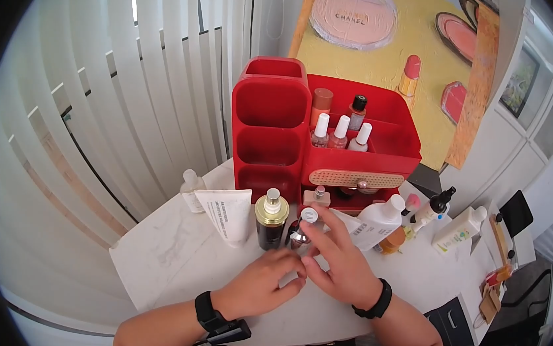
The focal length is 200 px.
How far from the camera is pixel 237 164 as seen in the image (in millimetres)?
365

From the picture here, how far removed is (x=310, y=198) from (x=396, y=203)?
14.5cm

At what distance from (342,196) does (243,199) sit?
249 millimetres

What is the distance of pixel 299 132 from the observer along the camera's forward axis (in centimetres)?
32.6

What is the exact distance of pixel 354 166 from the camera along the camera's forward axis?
1.052 ft

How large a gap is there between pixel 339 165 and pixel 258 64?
226 millimetres

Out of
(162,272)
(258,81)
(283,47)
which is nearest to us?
(258,81)

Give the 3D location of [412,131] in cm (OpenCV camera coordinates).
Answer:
(27.2, -8.5, 33.5)

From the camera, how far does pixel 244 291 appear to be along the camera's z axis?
23.5 cm

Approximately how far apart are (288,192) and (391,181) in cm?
21.4

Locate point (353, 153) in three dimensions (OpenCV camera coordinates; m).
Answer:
(0.118, -0.030, 0.296)

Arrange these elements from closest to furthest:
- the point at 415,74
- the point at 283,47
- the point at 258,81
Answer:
the point at 258,81 → the point at 415,74 → the point at 283,47

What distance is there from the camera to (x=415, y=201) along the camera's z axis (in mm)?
384

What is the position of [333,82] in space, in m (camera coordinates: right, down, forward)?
(0.113, -0.186, 0.372)

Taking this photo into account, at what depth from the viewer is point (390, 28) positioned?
24.15 inches

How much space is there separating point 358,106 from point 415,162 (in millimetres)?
150

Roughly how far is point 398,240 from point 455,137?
79.3 centimetres

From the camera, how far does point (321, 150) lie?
29.9 cm

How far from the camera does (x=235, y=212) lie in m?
0.273

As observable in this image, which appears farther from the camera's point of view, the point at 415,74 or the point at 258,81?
the point at 415,74

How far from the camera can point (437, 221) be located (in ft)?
1.326
